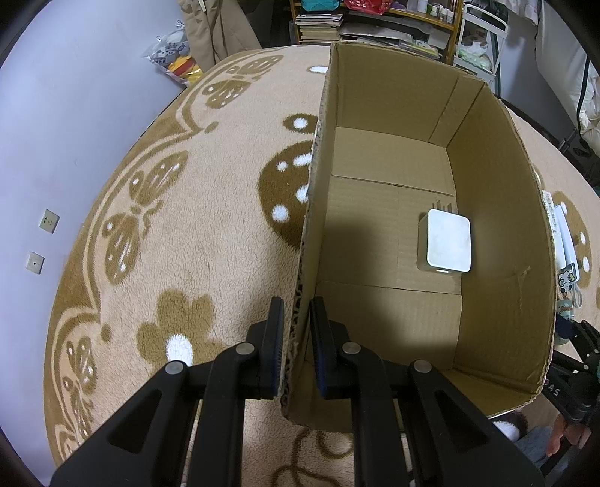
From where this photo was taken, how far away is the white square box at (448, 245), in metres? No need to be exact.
around 0.16 m

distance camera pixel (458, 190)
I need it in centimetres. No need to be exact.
around 19 cm

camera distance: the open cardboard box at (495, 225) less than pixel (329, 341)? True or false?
false

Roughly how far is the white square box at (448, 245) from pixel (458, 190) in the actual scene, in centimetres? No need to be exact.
around 7 cm

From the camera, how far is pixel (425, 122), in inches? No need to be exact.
around 7 in

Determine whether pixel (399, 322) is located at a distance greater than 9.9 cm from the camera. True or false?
true

